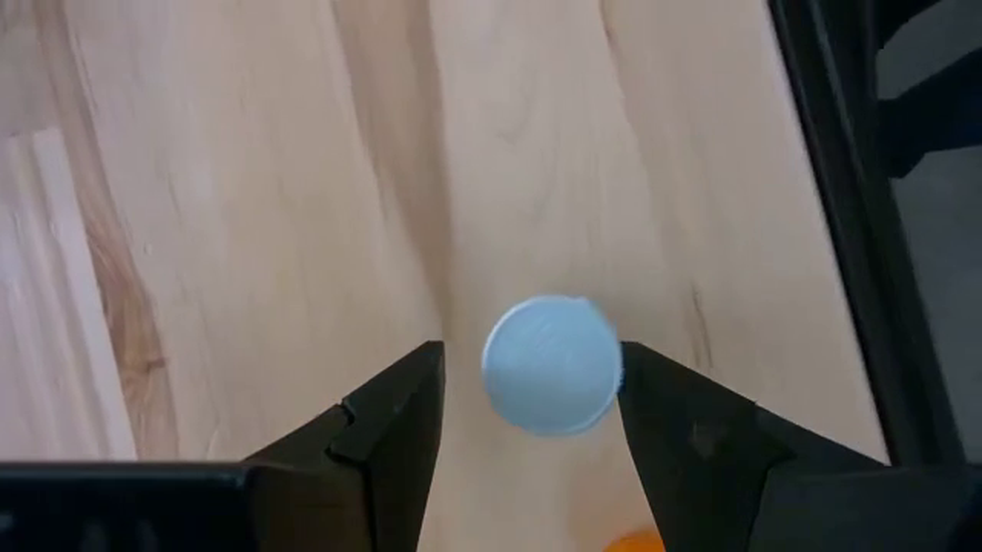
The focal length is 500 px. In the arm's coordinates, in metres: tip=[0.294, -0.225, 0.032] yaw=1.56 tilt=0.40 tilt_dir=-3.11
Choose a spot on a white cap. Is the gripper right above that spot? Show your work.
White cap: pixel (550, 361)
Going straight down, the gripper lands at: (540, 366)
Error right in the image ≈ 0.000 m
Error up in the image ≈ 0.003 m
Image right, in the arm's axes = (cos(yaw), sin(yaw)) = (cos(1.56), sin(1.56)) = (0.011, 1.000)
Image up, in the arm's axes = (-sin(yaw), cos(yaw)) = (-1.000, 0.011)
Move = error right × image right + error up × image up = 0.000 × (0.011, 1.000) + 0.003 × (-1.000, 0.011) = (-0.003, 0.000) m
New position = tip + move = (0.294, -0.225) + (-0.003, 0.000) = (0.291, -0.225) m
Distance to move = √((-0.003)² + 0.000²) = 0.003 m
Lined up (within 0.02 m)? 0.003 < 0.02, so yes
